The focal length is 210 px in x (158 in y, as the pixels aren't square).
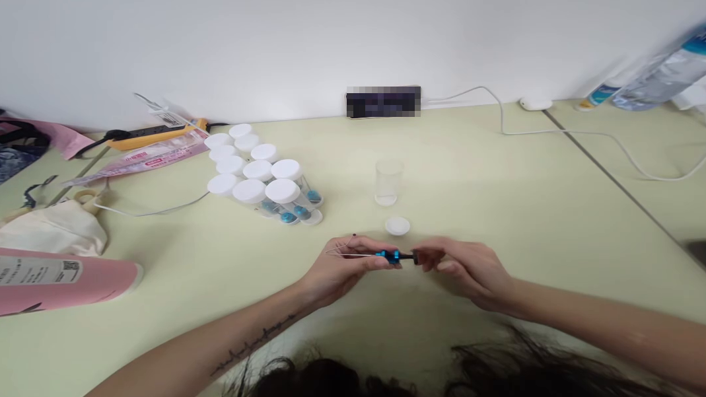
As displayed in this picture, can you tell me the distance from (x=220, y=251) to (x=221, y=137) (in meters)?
0.226

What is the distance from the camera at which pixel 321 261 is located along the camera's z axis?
0.866ft

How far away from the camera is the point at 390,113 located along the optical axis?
415 millimetres

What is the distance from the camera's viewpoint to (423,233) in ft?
1.034

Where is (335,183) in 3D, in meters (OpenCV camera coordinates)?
(-0.031, -0.038, 0.374)

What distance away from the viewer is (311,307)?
0.841ft

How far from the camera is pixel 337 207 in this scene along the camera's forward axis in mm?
353

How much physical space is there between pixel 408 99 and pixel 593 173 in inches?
14.20

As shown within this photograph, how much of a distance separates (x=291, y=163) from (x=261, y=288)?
9.37 inches

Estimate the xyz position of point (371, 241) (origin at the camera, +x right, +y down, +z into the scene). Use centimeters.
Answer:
(2.1, 6.6, 25.4)

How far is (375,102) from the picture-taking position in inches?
16.03

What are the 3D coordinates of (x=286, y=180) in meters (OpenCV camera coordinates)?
(-0.072, -0.028, 0.226)

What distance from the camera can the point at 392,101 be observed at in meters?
0.410

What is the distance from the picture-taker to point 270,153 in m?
0.254

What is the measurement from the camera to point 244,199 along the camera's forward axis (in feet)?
0.723

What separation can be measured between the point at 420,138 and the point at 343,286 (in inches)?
14.10
